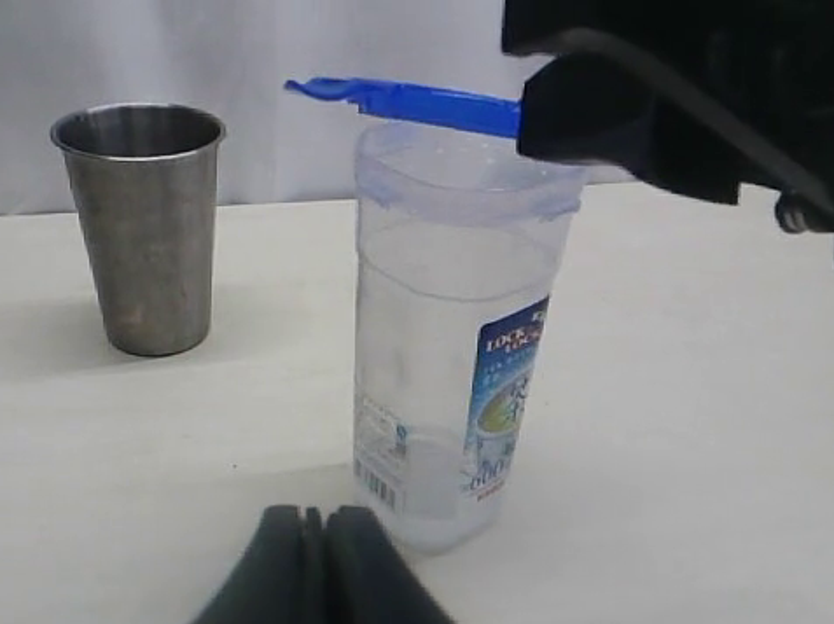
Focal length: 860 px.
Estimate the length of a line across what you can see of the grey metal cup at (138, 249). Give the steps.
Actual span ~ 14.0 cm
Edges: (138, 105), (138, 353)
Apparent span = 353 - 105 = 248 px
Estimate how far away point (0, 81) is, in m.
0.60
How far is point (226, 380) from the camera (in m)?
0.48
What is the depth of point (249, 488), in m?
0.40
